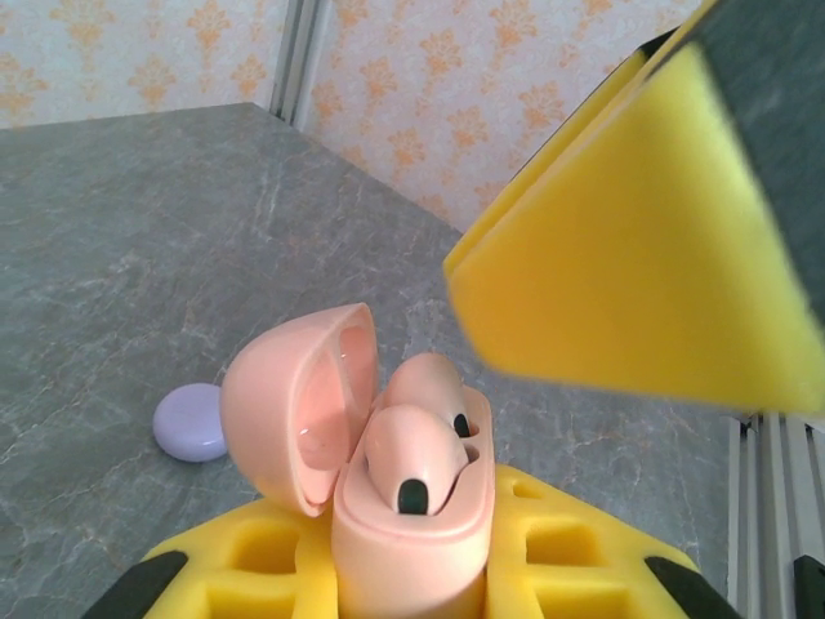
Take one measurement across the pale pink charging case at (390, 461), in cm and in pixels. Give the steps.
Actual size ~ 3.5 cm
Endpoints: (236, 461), (493, 461)
Size in pixels = 493 - 236 = 257 px
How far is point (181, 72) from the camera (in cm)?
58.8
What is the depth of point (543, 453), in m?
0.388
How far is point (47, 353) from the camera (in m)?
0.307
